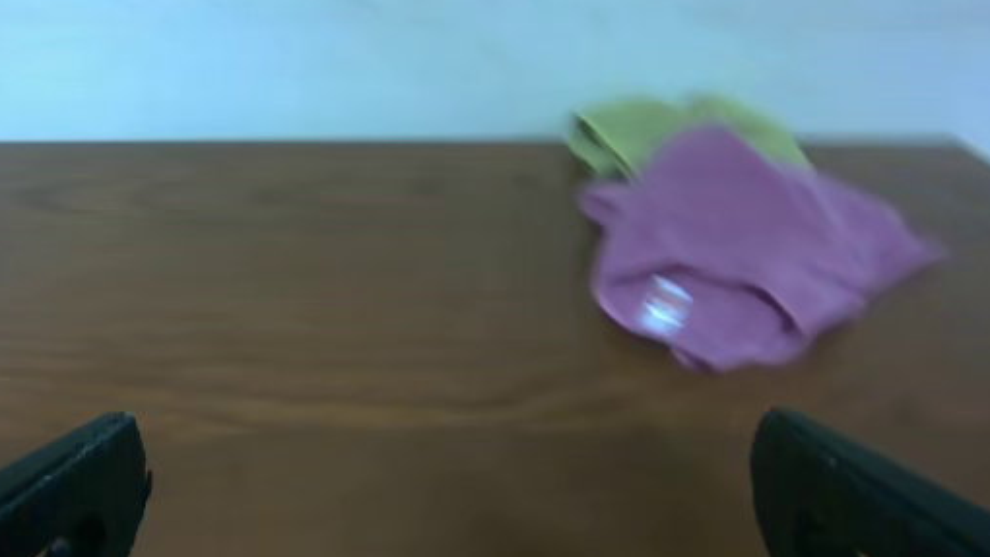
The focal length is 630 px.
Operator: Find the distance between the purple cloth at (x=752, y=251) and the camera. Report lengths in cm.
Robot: 38.4 centimetres
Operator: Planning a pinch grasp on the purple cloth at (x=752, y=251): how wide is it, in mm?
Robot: 155 millimetres
